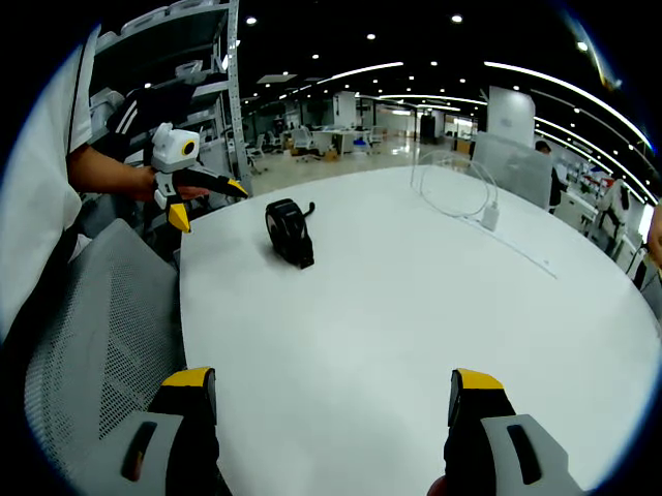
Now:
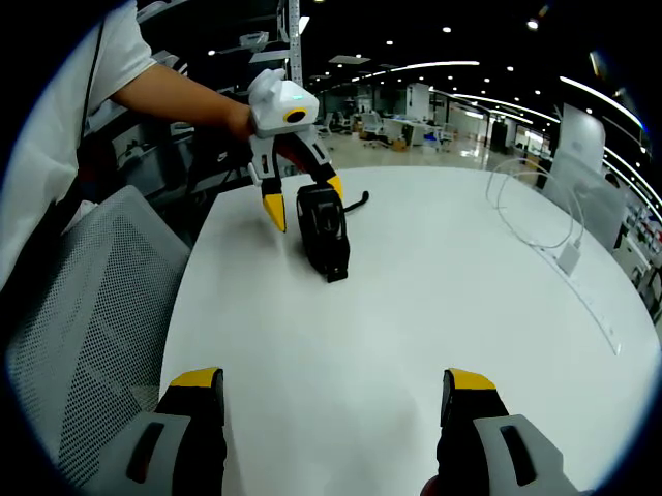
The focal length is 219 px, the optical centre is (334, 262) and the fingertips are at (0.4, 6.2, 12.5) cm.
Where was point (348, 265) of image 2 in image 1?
[313, 255]
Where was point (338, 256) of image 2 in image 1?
[305, 250]
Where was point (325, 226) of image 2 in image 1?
[293, 228]
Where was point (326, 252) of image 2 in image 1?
[296, 248]
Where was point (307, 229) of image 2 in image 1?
[279, 234]
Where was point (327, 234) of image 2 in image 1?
[295, 233]
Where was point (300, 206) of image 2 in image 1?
[271, 218]
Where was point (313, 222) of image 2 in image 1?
[284, 227]
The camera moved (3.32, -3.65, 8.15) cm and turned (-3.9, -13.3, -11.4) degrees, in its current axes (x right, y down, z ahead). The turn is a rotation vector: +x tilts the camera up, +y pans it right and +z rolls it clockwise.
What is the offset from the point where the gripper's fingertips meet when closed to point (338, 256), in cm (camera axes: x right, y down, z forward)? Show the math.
Same point in image 1: (305, 250)
Lens distortion: small
Corrected for the turn = (305, 250) rotated by (3.9, 13.3, 11.4) degrees = (360, 235)
Shift in x = 360 − 338 = 22 px
Pixels from centre = 360 − 334 = 26 px
Depth = (focal length × move right − pixels from centre × move ahead) / shift = (219 × 3.32 − 26 × 8.15) / 22 = (727.08 − 211.9) / 22 = 515.18 / 22 = 23.4 cm
Right of the camera = (x − centre x) × depth / focal length = (338 − 334) × 23.4 / 219 = 0.4 cm
Down from the camera = (y − centre y) × depth / focal length = (256 − 262) × 23.4 / 219 = -0.6 cm
Offset = (right, down, depth) − fingertips = (0.4, -0.6, 23.4) − (0.4, 6.2, 12.5) = (0.0, -6.8, 10.9) cm
Between the fingers? no
